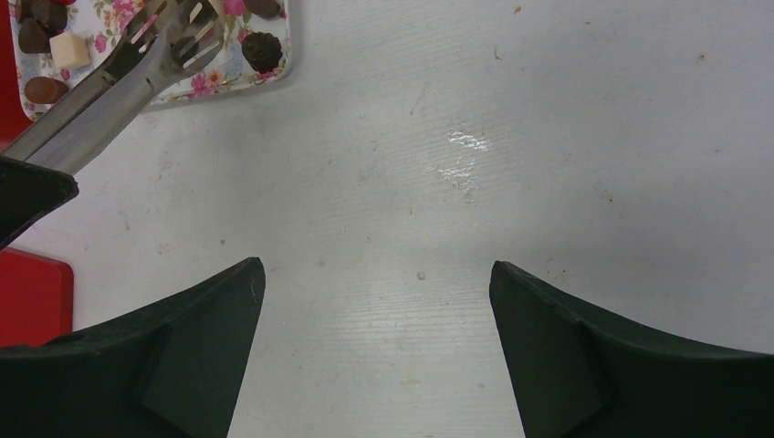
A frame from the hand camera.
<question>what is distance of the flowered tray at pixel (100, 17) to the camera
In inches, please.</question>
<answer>I'd estimate 13.8 inches.</answer>
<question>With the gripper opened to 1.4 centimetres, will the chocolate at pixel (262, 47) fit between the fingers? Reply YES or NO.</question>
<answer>NO</answer>
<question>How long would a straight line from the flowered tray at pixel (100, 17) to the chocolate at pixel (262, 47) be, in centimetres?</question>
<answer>I'd say 18.2 centimetres.</answer>
